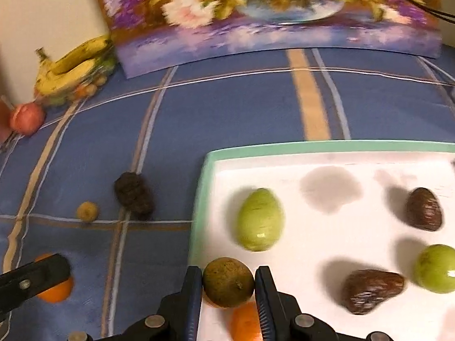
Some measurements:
<question>When shrinking the frame from the right edge only, which survives the crop longest, the brownish-green round fruit at 227,279 or the brownish-olive round fruit at 422,207? Return JSON.</question>
<answer>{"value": "the brownish-green round fruit"}</answer>
<question>Viewing this image upside down (turned, not mirrored), which side of the brownish-olive round fruit at 422,207 is the brownish-green round fruit at 227,279 on, right or left? Return JSON.</question>
<answer>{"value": "right"}</answer>
<question>Rotating the image by a full turn, which half holds the tray at 342,194, right or left? Return JSON.</question>
<answer>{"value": "right"}</answer>
<question>Hooking the tray at 342,194 and towing it leftward across the picture would take it which way, toward the centre or away from the centre? Return JSON.</question>
<answer>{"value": "toward the centre"}</answer>
<question>With fake shallow focus locked on the nearest part of the scene, which of the brownish-green round fruit at 227,279 or the brownish-olive round fruit at 422,207 would look crisper? Return JSON.</question>
<answer>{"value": "the brownish-green round fruit"}</answer>
<question>Starting at the camera, which would the arm touch after the longer straight move, the pale green pear-shaped fruit at 259,225 or the brownish-green round fruit at 227,279? Return JSON.</question>
<answer>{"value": "the pale green pear-shaped fruit"}</answer>
